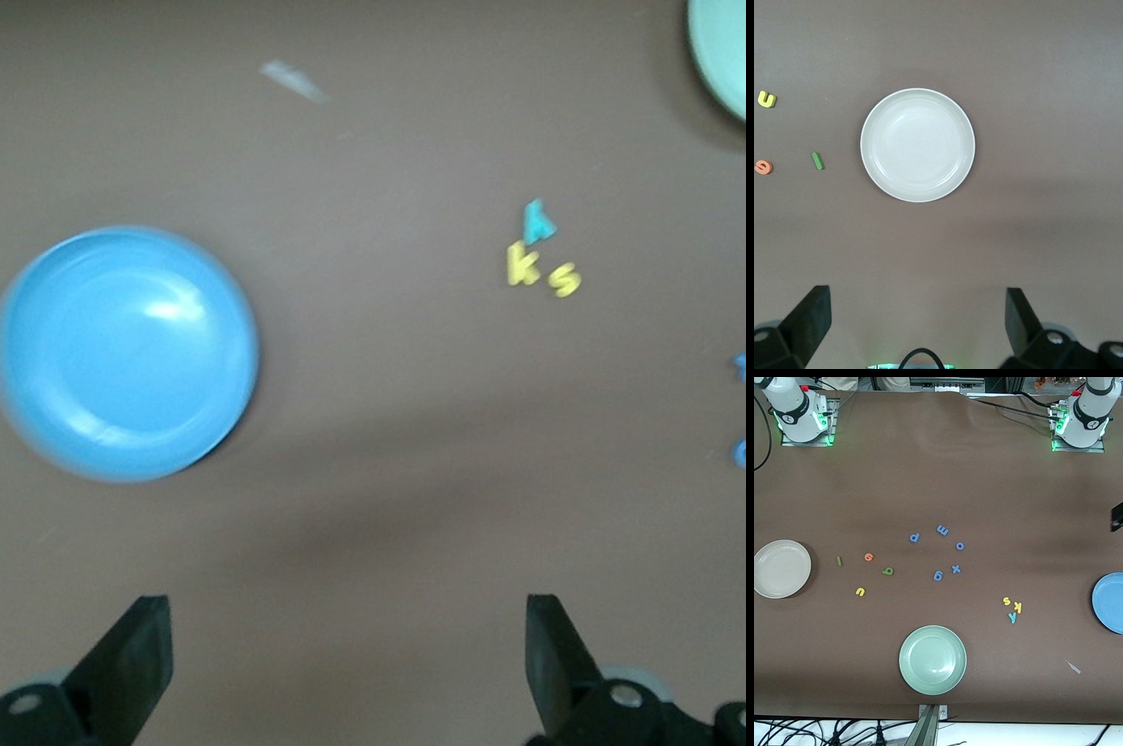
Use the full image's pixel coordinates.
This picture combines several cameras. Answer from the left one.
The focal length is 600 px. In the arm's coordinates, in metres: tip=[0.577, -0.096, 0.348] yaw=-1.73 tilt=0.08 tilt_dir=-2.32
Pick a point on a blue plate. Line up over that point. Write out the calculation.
Blue plate: pixel (123, 356)
Where the gripper would land: (350, 400)
Gap right in the image ~ -0.183 m
Gap up in the image ~ 0.044 m
Image right, in the arm's axes = (cos(yaw), sin(yaw)) = (cos(-1.73), sin(-1.73)) = (-0.159, -0.987)
Image up, in the arm's axes = (-sin(yaw), cos(yaw)) = (0.987, -0.159)
Move = gap right * image right + gap up * image up = -0.183 * (-0.159, -0.987) + 0.044 * (0.987, -0.159) = (0.073, 0.174) m
Goal = tip + move = (0.577, -0.096) + (0.073, 0.174) = (0.650, 0.078) m
Distance to move = sqrt(0.073**2 + 0.174**2) = 0.189 m
Lined up already (within 0.02 m)? 0.189 >= 0.02, so no
